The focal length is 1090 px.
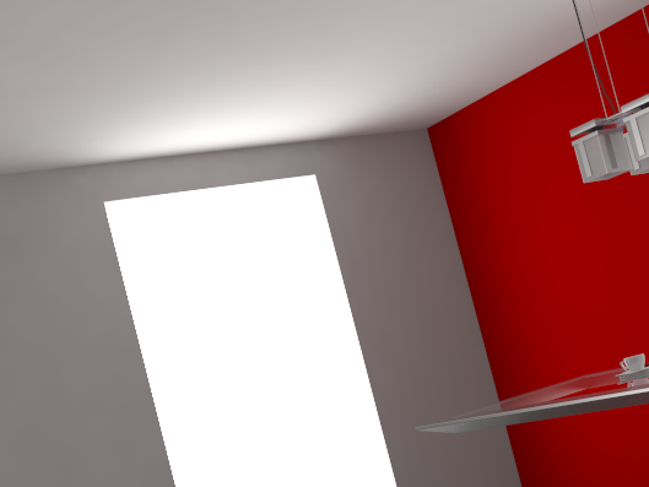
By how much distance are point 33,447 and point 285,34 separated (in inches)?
90.9

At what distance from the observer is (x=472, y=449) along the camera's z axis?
6.49 meters

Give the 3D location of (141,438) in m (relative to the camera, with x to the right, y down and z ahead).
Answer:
(-0.92, 0.98, 5.48)

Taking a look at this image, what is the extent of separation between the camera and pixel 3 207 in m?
5.42

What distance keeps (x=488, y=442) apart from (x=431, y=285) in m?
1.03

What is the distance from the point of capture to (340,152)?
257 inches

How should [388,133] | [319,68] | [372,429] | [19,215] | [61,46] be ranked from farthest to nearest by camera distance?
[388,133]
[372,429]
[19,215]
[319,68]
[61,46]

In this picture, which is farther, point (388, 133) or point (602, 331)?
point (388, 133)

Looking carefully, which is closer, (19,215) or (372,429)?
(19,215)

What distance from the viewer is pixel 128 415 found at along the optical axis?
5470mm

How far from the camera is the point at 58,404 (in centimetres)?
531

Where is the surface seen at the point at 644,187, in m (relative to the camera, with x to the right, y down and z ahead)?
(1.63, -0.29, 5.50)

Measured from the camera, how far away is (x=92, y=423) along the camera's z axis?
5371 mm

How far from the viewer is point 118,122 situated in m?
5.07

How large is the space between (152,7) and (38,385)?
2.24 m

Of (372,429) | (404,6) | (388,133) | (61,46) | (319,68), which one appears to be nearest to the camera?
(61,46)

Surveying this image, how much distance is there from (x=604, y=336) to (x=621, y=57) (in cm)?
149

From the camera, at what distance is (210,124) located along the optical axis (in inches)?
217

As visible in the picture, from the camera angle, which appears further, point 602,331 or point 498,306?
point 498,306

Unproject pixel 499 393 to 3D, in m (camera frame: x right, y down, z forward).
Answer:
(1.09, 0.93, 6.66)

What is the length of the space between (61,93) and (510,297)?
3071mm

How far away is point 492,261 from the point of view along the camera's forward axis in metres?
6.55

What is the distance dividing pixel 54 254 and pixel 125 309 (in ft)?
1.46
